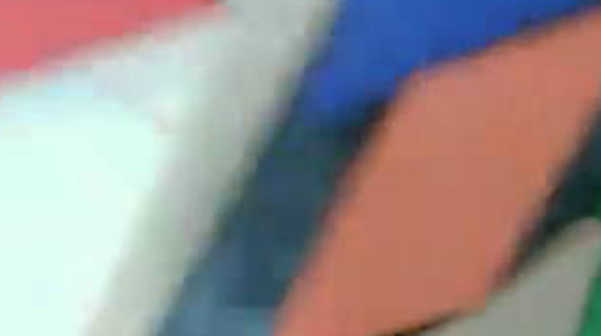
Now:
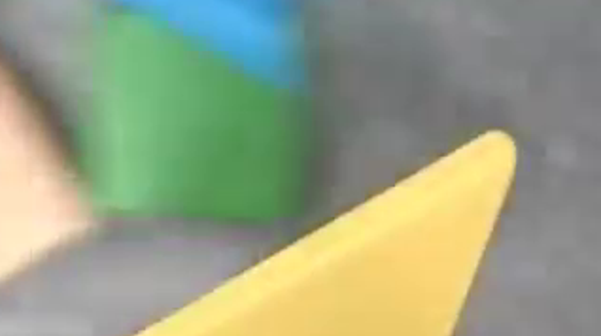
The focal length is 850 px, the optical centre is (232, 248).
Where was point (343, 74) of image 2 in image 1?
out of view
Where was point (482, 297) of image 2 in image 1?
out of view
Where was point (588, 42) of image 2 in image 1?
out of view
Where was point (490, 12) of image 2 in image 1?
out of view
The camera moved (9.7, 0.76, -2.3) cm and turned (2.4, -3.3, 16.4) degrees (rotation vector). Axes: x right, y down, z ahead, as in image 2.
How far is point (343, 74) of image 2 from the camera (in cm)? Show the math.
Same point in image 1: out of view, so can't triangulate
Depth by eye ≈ 14.9 cm
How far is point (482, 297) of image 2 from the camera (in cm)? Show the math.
Same point in image 1: out of view, so can't triangulate
Depth by eye ≈ 16.0 cm
